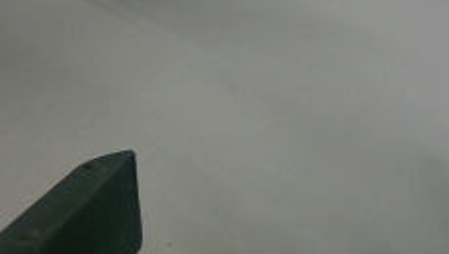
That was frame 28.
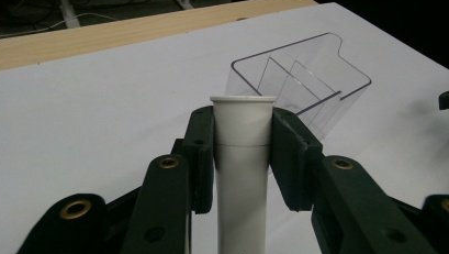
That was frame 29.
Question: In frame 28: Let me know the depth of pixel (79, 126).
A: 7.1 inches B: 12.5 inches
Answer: A

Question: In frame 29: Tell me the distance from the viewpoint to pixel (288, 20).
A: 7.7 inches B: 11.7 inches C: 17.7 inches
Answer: C

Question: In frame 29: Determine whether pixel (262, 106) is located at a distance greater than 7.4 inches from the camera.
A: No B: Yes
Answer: A

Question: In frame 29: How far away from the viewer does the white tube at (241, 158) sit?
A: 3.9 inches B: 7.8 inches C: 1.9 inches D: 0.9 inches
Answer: A

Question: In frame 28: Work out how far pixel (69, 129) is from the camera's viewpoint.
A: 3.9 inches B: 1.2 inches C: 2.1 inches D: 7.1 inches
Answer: D

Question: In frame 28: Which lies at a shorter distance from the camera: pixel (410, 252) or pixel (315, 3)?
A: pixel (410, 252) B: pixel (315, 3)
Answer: A

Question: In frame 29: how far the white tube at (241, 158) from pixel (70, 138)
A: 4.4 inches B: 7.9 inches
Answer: B

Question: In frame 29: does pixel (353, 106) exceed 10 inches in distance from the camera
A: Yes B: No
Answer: A

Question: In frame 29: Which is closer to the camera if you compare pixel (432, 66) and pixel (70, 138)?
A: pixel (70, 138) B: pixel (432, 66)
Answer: A

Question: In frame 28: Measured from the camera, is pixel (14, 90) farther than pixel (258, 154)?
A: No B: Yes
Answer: B

